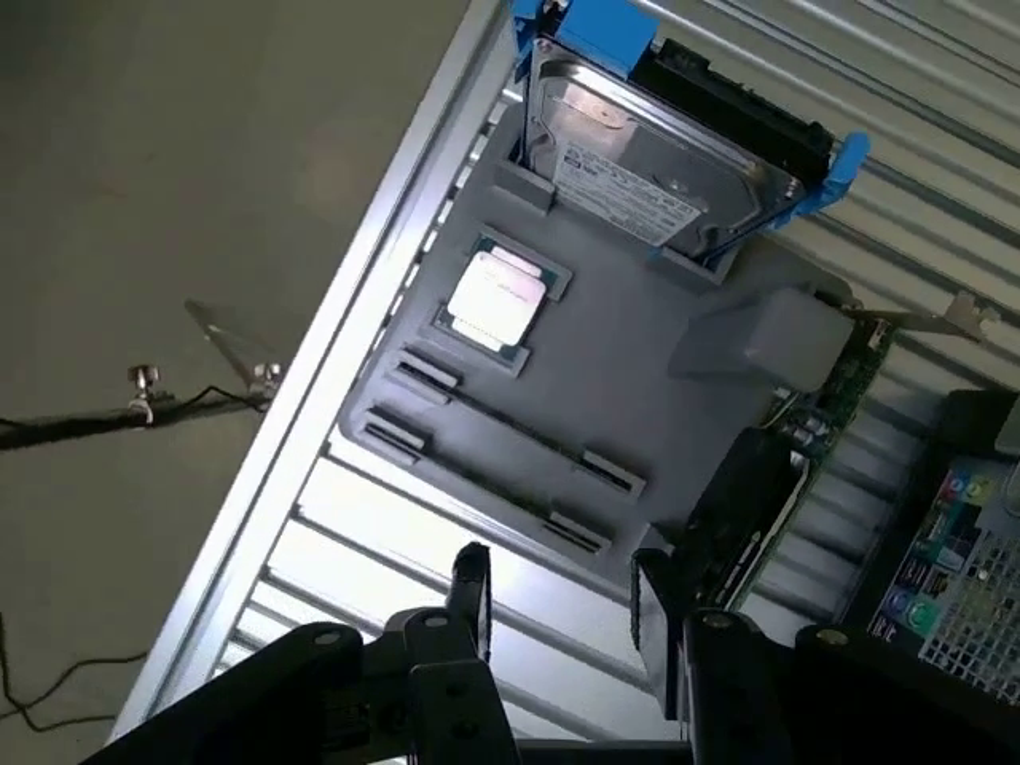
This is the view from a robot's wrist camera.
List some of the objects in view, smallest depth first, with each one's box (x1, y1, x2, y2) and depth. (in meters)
- silver hard drive: [524, 38, 806, 261], 0.232 m
- silver CPU processor: [446, 245, 547, 352], 0.327 m
- gray plastic tray: [339, 108, 849, 582], 0.340 m

